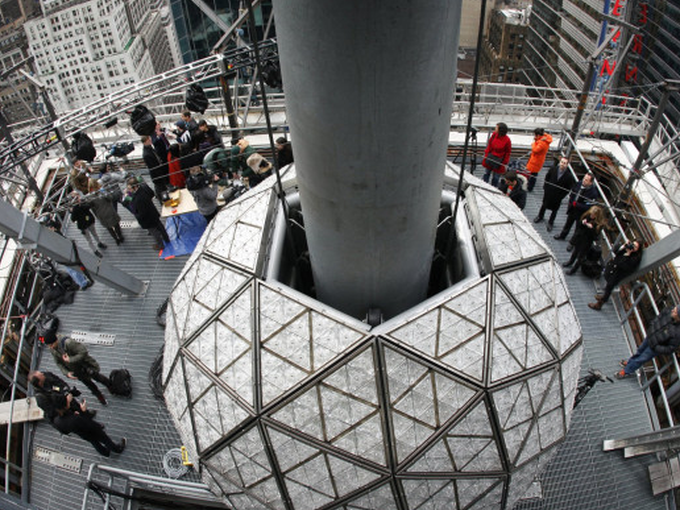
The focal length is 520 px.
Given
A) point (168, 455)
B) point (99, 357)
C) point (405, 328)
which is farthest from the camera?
point (99, 357)

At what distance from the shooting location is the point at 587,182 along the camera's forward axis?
33.6 ft

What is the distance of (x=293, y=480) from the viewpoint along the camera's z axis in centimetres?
515

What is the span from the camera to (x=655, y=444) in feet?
25.4

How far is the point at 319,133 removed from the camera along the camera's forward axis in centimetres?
350

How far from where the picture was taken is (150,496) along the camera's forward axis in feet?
27.7

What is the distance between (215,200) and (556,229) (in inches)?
303

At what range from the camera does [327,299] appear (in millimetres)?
5260

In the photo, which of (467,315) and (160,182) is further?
(160,182)

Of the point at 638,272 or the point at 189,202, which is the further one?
the point at 189,202

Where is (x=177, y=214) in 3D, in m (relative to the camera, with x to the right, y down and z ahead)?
(-3.43, -0.86, 11.28)

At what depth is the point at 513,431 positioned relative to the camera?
516 cm

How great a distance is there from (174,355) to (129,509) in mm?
3954

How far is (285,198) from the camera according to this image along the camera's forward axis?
5985 millimetres

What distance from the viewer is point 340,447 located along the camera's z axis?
490 cm

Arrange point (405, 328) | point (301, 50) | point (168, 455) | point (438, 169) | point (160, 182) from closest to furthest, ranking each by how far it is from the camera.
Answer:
point (301, 50), point (438, 169), point (405, 328), point (168, 455), point (160, 182)

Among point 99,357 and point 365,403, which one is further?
point 99,357

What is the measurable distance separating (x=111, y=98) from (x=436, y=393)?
9.77m

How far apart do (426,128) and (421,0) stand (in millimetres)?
863

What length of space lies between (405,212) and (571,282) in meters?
8.06

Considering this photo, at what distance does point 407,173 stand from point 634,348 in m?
8.42

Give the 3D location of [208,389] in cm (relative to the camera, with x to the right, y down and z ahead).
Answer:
(-133, 137, 540)

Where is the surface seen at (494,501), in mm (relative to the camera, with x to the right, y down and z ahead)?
(1637, 2600, 5453)
